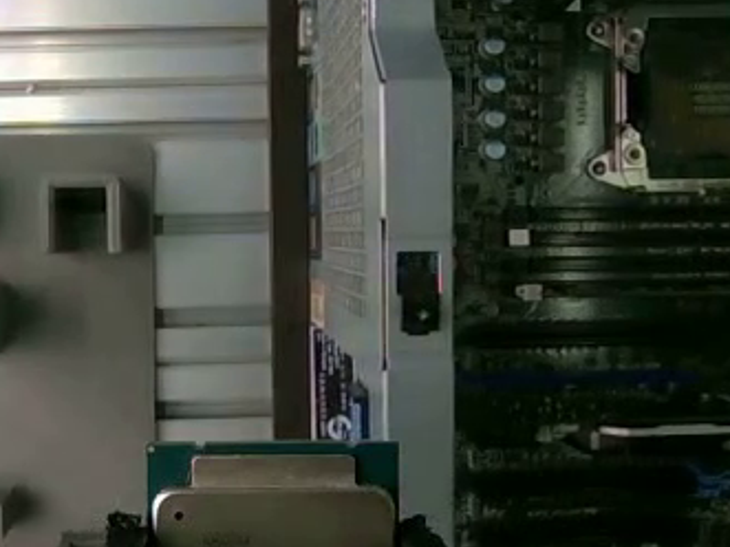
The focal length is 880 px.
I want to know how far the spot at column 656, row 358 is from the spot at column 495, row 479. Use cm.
8.3 cm
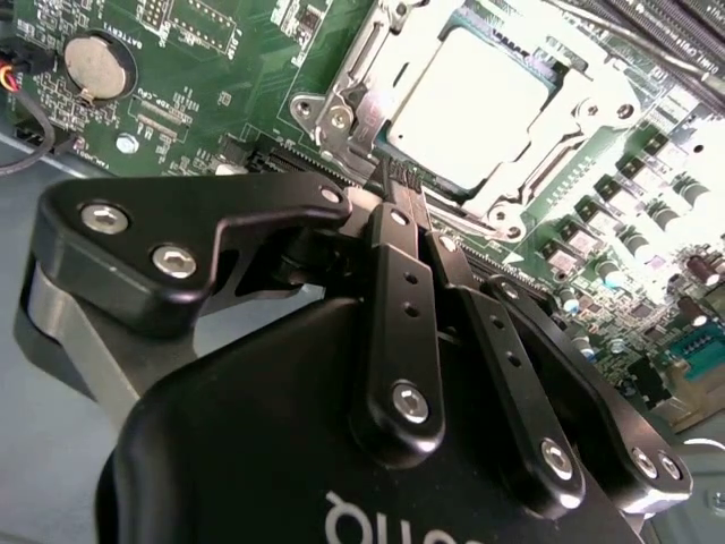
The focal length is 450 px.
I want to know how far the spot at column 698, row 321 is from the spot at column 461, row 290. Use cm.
14.3 cm
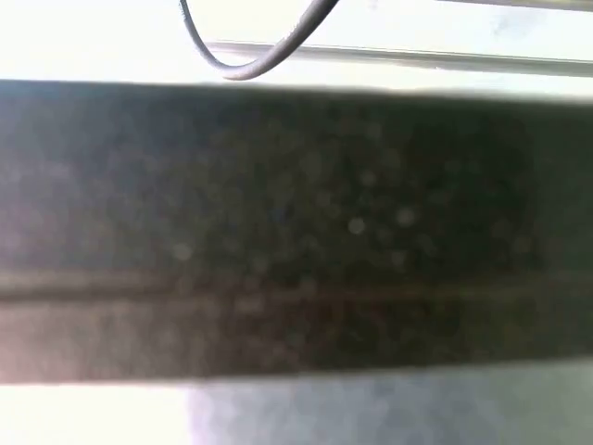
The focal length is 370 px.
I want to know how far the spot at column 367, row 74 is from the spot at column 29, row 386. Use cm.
21.9 cm
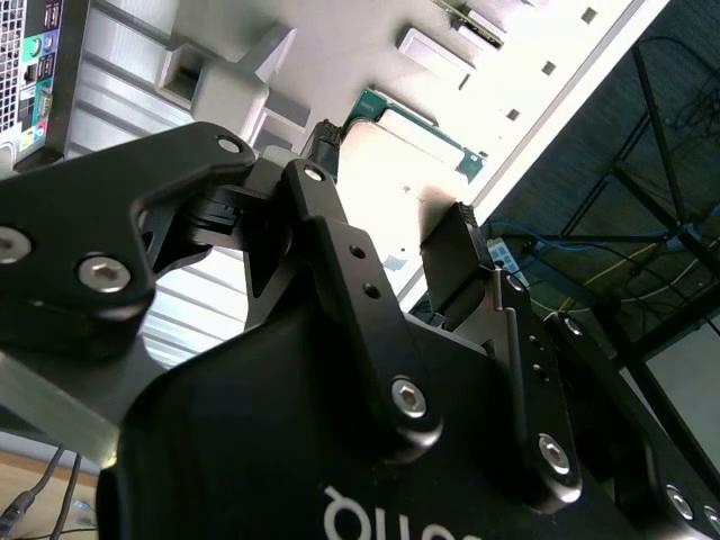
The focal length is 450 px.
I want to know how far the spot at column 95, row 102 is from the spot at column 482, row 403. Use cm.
38.2 cm
